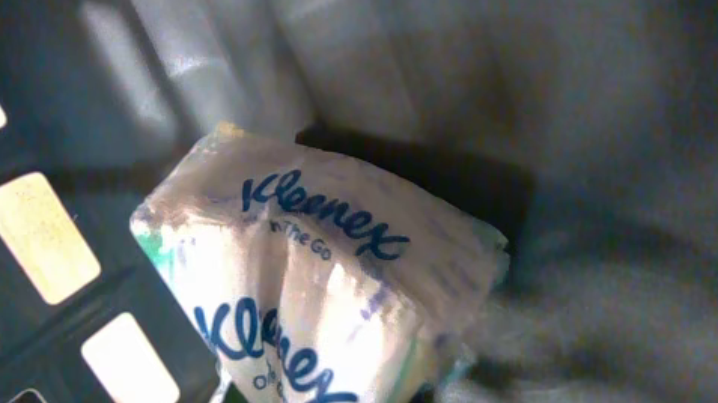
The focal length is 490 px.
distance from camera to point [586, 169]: 7.3 cm.
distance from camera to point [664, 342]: 8.1 cm.
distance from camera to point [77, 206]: 9.7 cm.
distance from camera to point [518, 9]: 6.6 cm.
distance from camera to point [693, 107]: 6.4 cm.
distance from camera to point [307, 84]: 8.4 cm.
